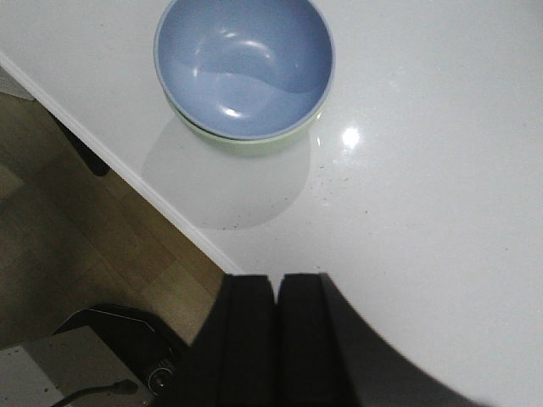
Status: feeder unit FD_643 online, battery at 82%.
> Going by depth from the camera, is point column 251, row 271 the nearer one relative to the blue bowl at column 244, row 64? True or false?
true
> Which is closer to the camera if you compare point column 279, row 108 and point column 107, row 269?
point column 279, row 108
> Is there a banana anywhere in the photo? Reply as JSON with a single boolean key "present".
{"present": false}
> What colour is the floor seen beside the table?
The floor is brown.
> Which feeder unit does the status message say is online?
FD_643
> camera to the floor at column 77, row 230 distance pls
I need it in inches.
around 43.4 in
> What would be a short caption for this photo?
Stacked bowls near a table's edge
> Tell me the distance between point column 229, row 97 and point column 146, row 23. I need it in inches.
around 5.3 in
